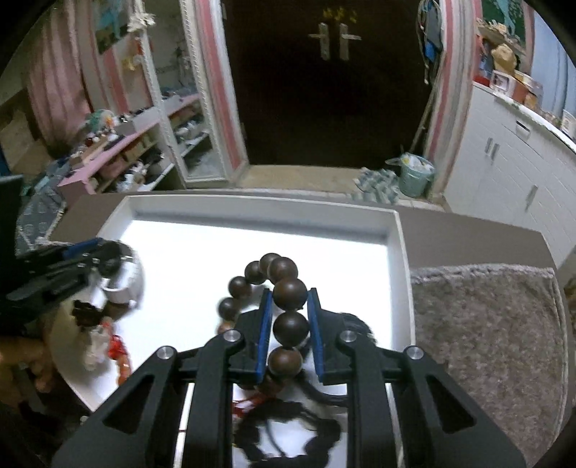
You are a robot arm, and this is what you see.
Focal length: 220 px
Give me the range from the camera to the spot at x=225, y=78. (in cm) 120 centimetres
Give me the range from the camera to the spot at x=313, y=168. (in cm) 173 centimetres
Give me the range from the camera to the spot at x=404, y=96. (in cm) 114 centimetres
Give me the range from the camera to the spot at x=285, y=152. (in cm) 171 centimetres
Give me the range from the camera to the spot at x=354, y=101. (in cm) 128 centimetres
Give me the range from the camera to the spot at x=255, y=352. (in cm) 7 centimetres
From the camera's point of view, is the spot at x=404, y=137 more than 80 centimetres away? Yes
